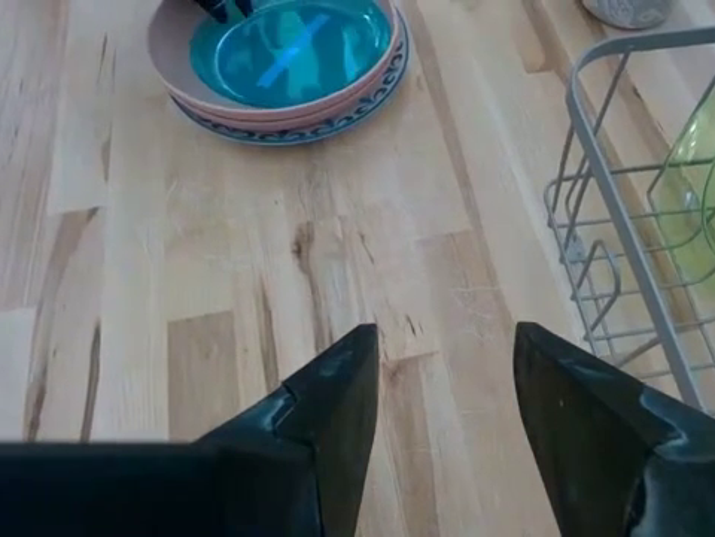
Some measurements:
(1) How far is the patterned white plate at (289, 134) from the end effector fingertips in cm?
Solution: 30.1 cm
